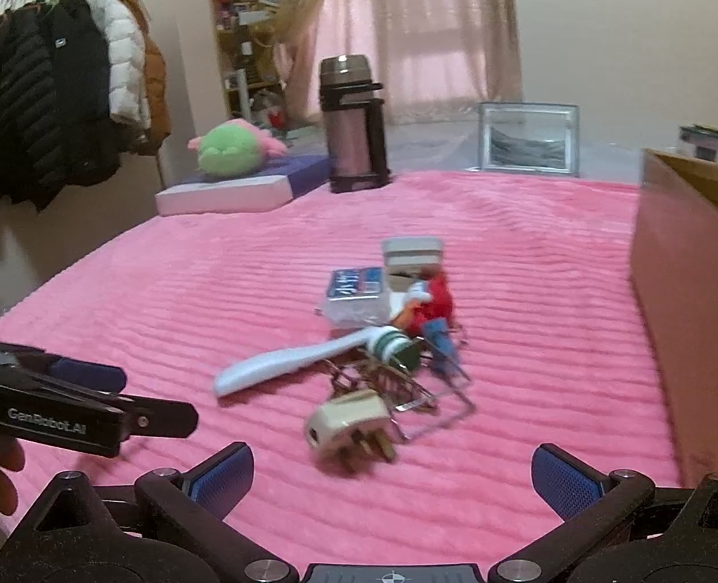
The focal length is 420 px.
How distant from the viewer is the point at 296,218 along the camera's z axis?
2.421 ft

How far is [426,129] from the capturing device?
185.0cm

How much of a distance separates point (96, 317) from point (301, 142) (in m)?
1.863

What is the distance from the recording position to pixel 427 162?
3.389 ft

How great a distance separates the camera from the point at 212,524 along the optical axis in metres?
0.067

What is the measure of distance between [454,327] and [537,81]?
4.075ft

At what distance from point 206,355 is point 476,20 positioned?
7.019ft

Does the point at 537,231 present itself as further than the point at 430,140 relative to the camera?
No

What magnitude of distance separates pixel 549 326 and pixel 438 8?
7.012ft

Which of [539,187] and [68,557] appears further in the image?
[539,187]

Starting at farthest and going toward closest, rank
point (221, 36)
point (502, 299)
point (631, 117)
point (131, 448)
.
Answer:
point (221, 36), point (631, 117), point (502, 299), point (131, 448)

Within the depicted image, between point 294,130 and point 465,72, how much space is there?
1013 millimetres

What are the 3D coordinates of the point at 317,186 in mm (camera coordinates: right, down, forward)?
(-94, -236, 947)

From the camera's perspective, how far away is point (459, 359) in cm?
32.2

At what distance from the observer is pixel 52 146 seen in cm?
97.4

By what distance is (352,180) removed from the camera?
863 mm

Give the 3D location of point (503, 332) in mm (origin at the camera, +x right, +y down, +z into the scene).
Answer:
(121, 33, 346)

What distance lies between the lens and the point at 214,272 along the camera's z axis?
22.57 inches

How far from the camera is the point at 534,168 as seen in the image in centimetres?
83.0

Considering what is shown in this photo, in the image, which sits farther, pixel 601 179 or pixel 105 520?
pixel 601 179

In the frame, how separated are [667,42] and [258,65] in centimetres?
199.8

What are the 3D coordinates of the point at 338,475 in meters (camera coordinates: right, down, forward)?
(-0.013, 0.109, 0.240)

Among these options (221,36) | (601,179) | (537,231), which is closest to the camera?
(537,231)
